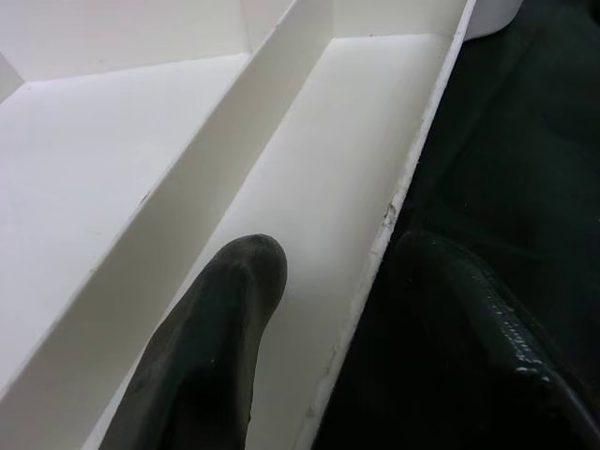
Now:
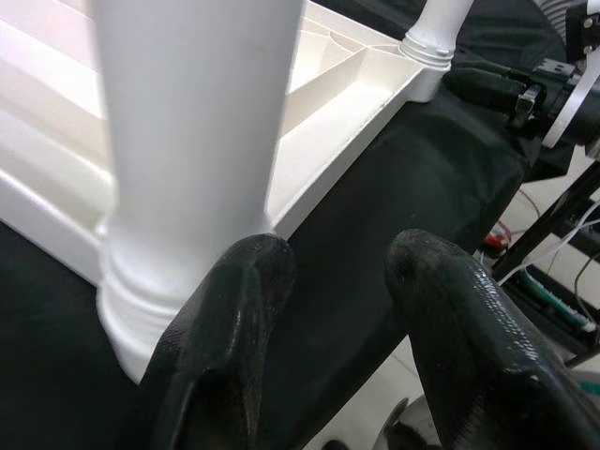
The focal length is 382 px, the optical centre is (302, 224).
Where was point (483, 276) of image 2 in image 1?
on the gripper
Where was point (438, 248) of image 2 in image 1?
on the gripper
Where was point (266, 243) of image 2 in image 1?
on the gripper
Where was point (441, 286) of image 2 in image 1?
on the gripper
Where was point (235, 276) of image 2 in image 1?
on the gripper
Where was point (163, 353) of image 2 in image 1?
on the gripper
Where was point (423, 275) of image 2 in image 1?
on the gripper
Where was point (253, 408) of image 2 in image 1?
on the gripper
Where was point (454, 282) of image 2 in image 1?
on the gripper
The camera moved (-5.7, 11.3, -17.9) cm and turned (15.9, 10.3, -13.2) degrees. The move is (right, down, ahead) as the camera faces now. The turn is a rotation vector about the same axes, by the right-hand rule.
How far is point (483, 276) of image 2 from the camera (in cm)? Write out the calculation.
Match in image 1: it moves with the camera, so can't triangulate
Estimated depth ≈ 7.1 cm
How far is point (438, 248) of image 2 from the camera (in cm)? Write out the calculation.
Match in image 1: it moves with the camera, so can't triangulate
Estimated depth ≈ 8.2 cm
